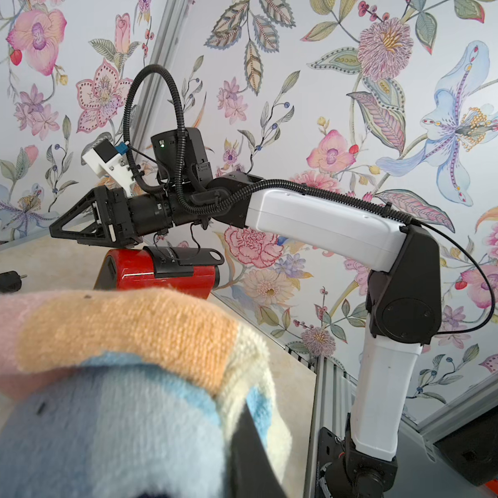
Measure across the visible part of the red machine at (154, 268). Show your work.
True span ≈ 19.4 cm
Edges: (102, 264), (219, 275)
Span in pixels = √((219 − 102)² + (275 − 264)²) = 118 px
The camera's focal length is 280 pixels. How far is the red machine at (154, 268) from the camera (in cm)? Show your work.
Depth = focal length × true span / span in pixels = 280 × 19.4 / 118 = 46.0 cm
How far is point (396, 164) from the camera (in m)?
0.584
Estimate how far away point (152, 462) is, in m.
0.060
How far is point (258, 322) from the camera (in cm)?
82.8
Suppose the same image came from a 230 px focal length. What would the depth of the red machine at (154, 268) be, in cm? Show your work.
Depth = focal length × true span / span in pixels = 230 × 19.4 / 118 = 37.8 cm
